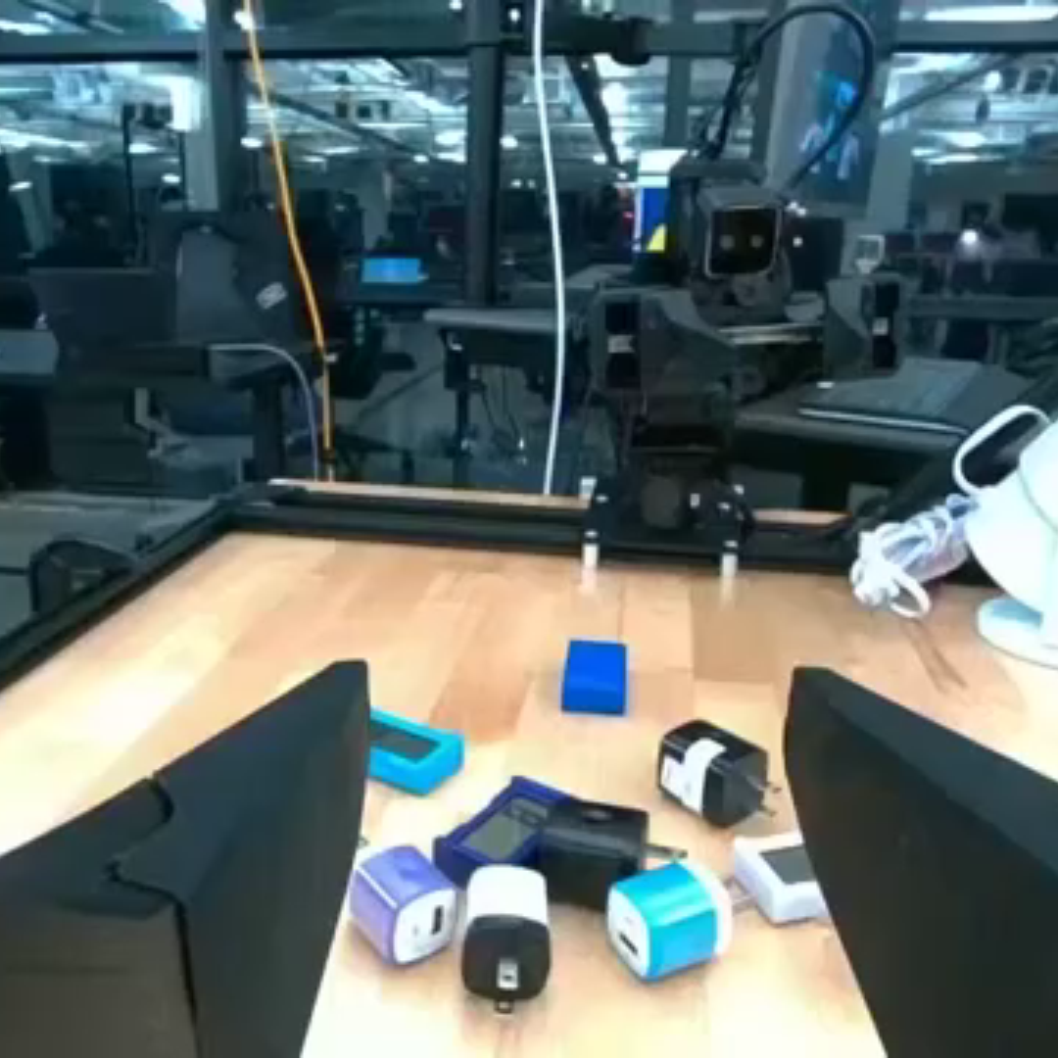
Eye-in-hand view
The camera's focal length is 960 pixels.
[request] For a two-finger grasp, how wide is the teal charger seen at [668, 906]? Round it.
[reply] 5 centimetres
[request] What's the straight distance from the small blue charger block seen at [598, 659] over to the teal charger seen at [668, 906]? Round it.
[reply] 22 centimetres
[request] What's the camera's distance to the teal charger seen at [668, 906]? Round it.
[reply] 33 centimetres
